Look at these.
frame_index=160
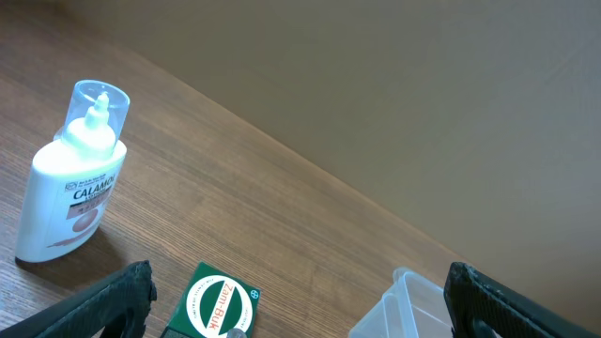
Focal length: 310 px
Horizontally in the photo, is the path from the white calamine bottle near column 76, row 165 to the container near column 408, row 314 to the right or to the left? right
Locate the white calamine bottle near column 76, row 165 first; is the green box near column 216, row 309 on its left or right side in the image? right
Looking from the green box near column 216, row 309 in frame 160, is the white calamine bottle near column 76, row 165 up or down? up
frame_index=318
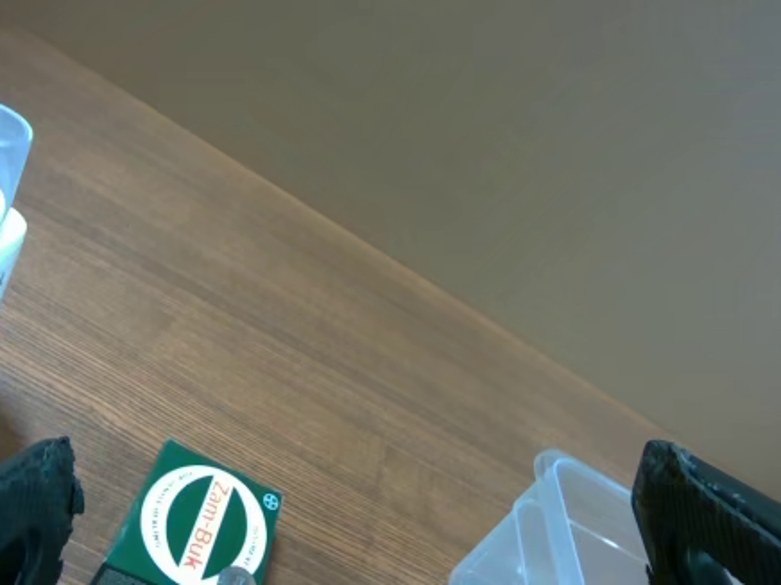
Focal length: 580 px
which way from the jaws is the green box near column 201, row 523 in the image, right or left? left
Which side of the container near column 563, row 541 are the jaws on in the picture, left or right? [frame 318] left
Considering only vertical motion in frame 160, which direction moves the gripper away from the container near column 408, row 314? up
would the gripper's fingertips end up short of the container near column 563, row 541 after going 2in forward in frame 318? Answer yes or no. yes
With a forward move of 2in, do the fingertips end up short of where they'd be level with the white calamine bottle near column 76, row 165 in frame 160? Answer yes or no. yes
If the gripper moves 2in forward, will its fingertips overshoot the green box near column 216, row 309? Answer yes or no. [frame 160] no
